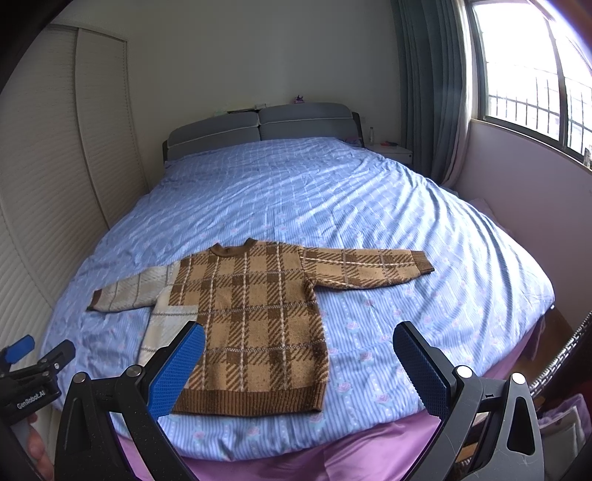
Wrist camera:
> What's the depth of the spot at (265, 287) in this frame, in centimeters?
49.6cm.
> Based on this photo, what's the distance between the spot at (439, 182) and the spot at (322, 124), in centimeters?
118.0cm.
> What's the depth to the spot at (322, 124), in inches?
71.2in.
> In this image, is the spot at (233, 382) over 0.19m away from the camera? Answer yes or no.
Yes.
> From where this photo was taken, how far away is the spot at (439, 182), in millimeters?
1691mm.
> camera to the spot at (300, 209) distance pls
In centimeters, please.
76.2cm.
